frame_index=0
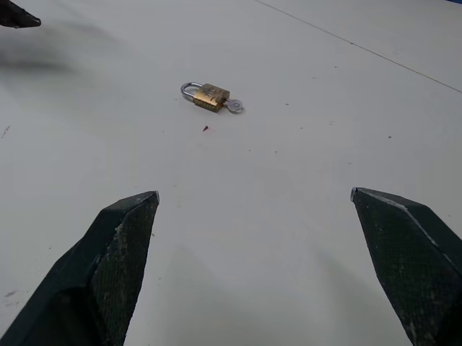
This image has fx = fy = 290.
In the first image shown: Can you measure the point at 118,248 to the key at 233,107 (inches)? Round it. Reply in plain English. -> Estimated: 7 inches.
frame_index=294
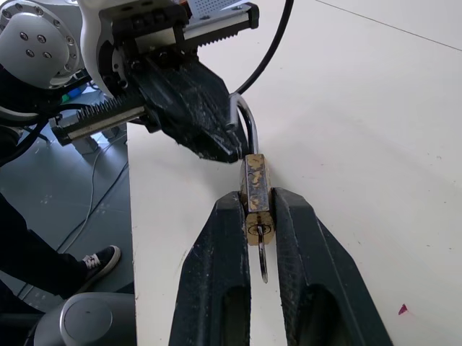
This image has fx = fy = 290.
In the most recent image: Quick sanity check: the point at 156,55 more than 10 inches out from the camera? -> No
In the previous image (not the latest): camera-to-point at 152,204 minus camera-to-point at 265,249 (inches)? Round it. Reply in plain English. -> Roughly -2 inches.
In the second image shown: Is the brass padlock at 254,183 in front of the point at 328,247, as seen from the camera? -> No
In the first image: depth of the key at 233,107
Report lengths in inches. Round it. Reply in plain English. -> 9 inches, roughly.
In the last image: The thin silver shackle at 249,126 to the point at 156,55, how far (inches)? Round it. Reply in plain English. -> The distance is about 3 inches.
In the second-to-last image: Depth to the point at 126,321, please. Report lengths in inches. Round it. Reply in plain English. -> About 3 inches from the camera.
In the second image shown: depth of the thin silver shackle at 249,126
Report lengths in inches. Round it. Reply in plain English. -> Approximately 4 inches.
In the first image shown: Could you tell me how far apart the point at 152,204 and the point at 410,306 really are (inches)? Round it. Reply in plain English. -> roughly 3 inches
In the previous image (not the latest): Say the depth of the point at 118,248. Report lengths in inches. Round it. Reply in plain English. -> Maybe 3 inches.
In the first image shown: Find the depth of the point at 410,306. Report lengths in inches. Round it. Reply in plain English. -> Estimated at 3 inches.
